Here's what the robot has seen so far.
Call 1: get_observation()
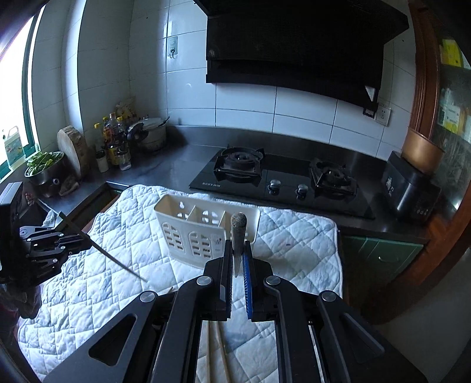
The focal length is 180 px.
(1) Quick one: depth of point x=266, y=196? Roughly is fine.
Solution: approximately 65 cm
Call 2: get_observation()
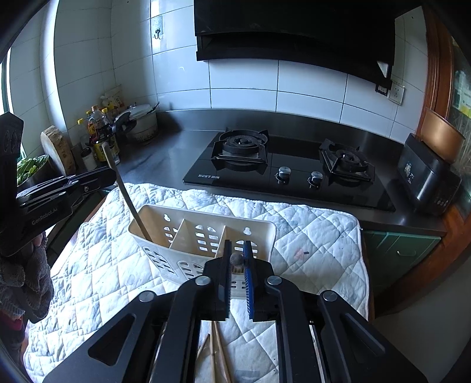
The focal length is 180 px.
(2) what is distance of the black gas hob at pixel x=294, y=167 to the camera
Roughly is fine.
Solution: approximately 62 cm
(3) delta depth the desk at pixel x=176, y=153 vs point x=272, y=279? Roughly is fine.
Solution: approximately 64 cm
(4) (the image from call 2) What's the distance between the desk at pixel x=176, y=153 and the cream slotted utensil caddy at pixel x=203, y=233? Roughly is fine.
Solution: approximately 56 cm
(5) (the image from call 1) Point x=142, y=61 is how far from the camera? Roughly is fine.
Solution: approximately 81 cm
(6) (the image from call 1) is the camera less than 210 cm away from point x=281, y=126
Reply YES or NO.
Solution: YES
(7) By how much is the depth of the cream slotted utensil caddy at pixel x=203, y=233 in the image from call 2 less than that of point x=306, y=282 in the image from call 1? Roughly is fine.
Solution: 9 cm
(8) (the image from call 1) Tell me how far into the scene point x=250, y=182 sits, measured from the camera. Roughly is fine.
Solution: approximately 72 cm
